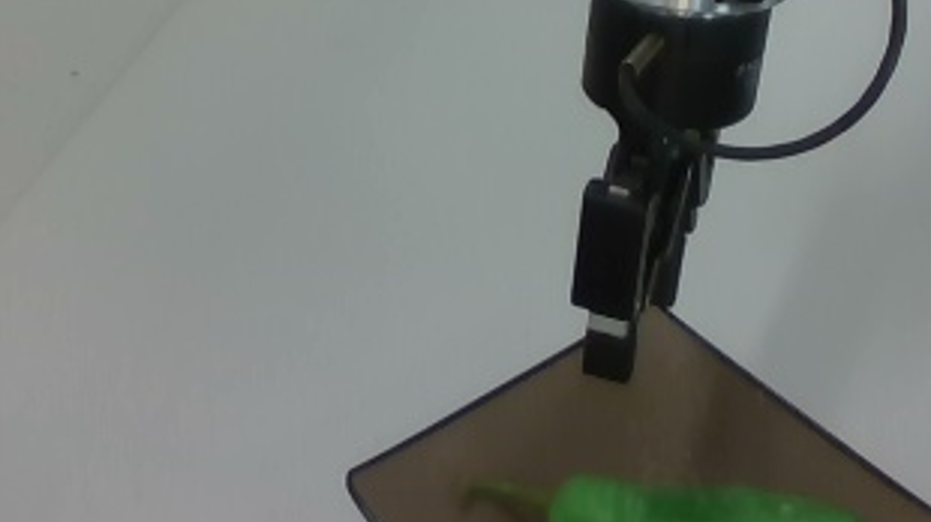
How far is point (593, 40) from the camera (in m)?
0.76
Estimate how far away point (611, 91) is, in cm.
75.1
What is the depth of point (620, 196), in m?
0.73
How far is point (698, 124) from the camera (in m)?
0.74
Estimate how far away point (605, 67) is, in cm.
75.1
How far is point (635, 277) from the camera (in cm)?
74.4
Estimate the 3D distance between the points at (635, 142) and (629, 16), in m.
0.05
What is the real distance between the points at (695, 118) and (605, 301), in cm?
8.4
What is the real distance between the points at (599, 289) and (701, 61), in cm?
10.5
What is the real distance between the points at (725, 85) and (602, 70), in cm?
5.0
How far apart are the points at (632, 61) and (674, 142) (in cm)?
4.3
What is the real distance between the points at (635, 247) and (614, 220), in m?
0.01
